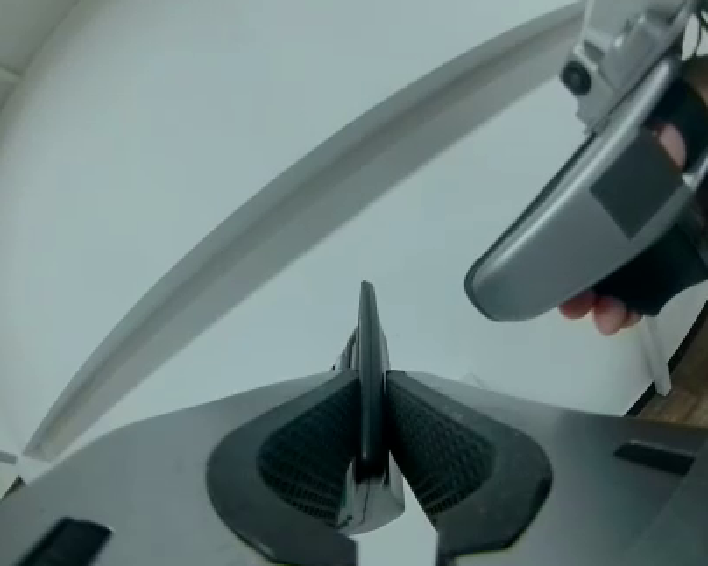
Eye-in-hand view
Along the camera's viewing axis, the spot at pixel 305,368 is 0.71 m out.
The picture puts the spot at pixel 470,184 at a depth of 0.62 m.
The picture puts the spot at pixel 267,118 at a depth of 0.49 m.
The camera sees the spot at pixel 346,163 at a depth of 0.63 m.
